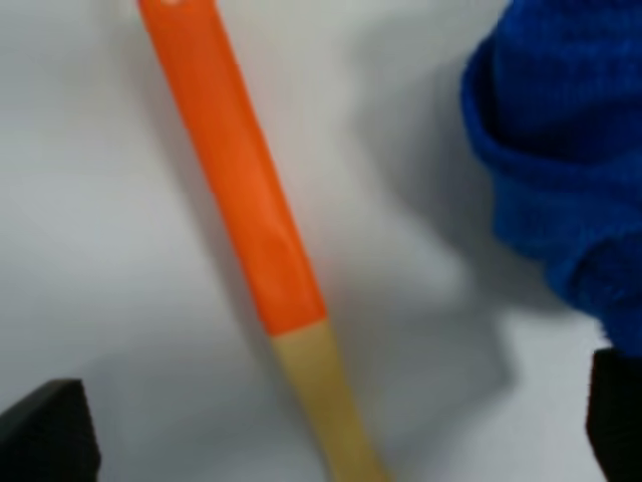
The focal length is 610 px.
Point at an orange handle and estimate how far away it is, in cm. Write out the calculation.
Location: (186, 29)
Edges: (205, 170), (266, 146)
Size in pixels = √((266 - 205)² + (170 - 146)²) = 66 px
Actual size ≈ 1.3 cm
Distance from the camera = focal length · actual size / size in pixels = 610 · 1.3 / 66 = 12.0 cm
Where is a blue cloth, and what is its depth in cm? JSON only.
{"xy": [567, 215], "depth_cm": 11.6}
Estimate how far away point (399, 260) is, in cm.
14.1
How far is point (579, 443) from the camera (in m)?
0.14
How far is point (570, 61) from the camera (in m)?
0.11
